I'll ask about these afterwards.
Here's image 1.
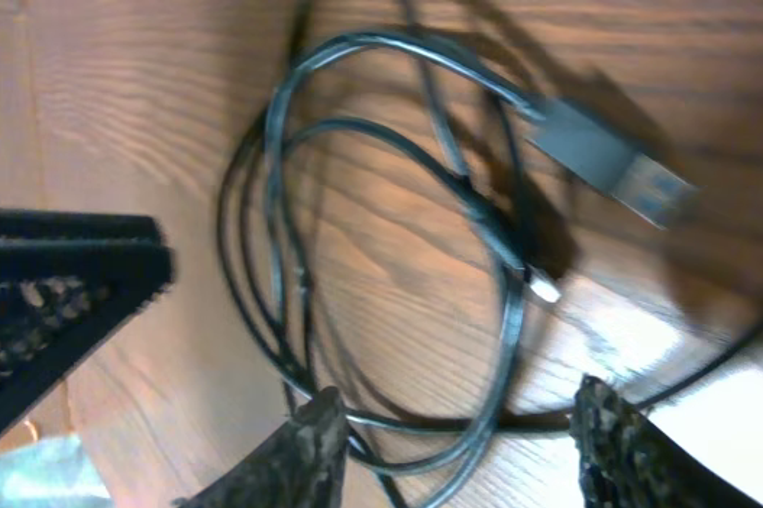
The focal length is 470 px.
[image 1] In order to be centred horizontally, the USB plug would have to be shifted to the left.
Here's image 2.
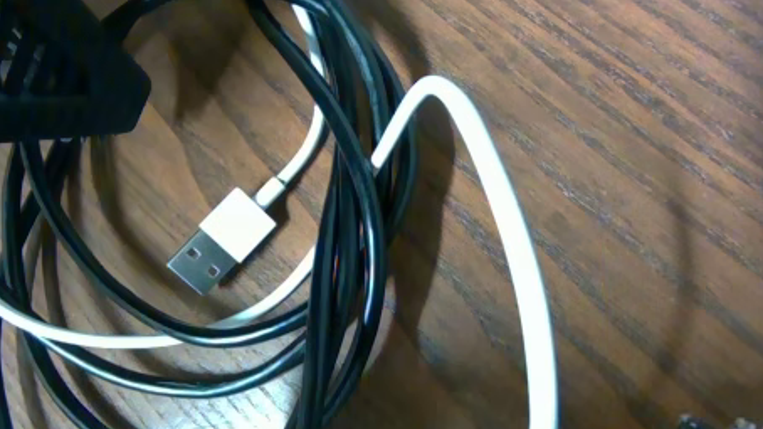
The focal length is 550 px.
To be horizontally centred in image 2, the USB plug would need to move right.
